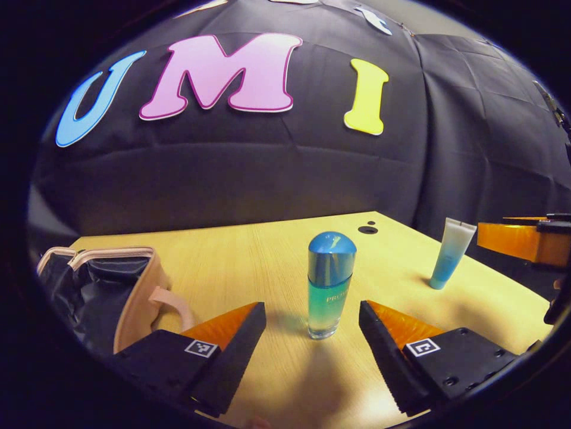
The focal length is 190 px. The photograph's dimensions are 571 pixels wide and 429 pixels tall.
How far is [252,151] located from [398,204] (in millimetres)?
550

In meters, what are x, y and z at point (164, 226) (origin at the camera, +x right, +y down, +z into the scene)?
(-0.338, 0.034, 0.450)

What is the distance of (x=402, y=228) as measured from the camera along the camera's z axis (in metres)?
0.484

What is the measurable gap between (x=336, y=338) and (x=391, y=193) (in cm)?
57.8

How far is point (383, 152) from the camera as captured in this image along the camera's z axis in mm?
513

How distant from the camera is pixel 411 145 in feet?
1.735

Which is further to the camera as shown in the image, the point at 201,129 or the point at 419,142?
the point at 419,142

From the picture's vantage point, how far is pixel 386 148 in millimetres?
511

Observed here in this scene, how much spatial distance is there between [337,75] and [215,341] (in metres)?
0.603

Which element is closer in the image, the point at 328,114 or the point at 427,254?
the point at 427,254

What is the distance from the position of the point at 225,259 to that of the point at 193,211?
17.8 centimetres

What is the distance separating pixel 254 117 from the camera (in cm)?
37.5

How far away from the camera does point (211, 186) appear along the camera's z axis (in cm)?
43.0

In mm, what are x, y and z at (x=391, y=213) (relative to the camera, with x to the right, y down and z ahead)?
(389, -8, 627)

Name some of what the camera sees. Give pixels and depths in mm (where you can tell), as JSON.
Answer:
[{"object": "tube", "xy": [452, 253], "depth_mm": 203}, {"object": "suitcase", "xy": [110, 292]}, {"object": "glass bottle", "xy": [330, 286]}]

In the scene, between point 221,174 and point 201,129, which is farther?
point 221,174

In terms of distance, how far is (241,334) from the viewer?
0.091 meters

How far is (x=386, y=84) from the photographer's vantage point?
0.410 meters
